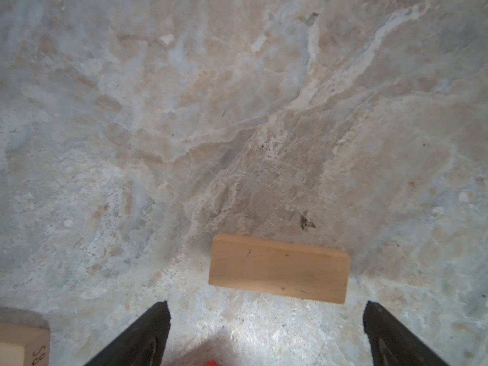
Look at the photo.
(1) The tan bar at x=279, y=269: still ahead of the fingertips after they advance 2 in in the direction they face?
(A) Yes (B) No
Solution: (B)
